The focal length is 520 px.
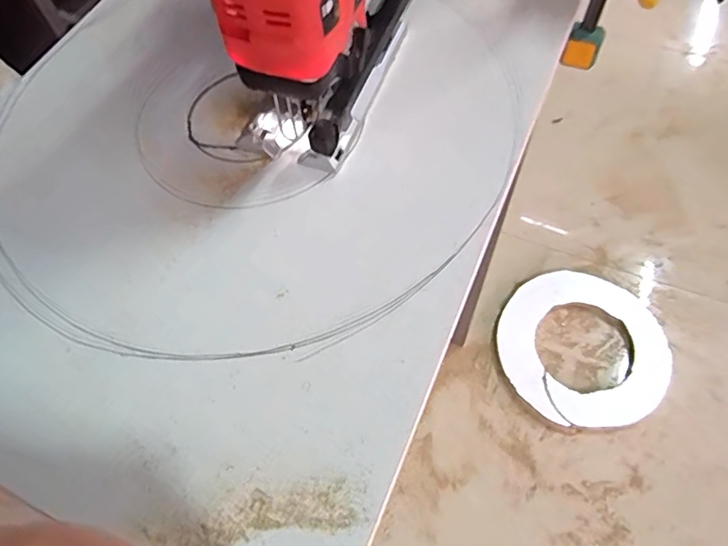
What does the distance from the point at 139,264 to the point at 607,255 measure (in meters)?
1.084

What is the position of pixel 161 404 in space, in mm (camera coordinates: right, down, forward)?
(-113, 73, 289)

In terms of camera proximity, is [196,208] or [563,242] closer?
[196,208]

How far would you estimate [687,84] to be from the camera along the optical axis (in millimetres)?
1405

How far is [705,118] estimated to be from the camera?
4.367 feet

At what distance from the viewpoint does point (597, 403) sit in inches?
39.90

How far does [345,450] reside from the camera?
10.72 inches

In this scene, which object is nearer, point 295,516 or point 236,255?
point 295,516

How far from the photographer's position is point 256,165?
366mm

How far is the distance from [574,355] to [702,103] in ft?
2.732

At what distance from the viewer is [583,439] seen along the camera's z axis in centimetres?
98.8

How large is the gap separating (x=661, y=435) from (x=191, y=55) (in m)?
1.027

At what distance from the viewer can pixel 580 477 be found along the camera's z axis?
95.9 centimetres

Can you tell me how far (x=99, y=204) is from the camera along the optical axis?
357mm

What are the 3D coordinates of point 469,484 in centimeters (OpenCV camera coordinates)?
(20.0, 40.0, 97.9)

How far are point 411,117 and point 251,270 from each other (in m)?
0.164

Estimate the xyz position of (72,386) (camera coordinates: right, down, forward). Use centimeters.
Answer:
(-16.7, 6.5, 29.6)

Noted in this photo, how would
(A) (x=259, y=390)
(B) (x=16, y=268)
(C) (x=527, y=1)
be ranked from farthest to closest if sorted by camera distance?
(C) (x=527, y=1), (B) (x=16, y=268), (A) (x=259, y=390)

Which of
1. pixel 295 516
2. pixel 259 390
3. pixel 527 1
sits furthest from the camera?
pixel 527 1

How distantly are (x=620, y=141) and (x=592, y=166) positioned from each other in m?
0.091

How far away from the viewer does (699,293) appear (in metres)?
1.098

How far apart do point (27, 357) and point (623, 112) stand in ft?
4.664

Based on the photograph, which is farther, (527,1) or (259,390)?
(527,1)
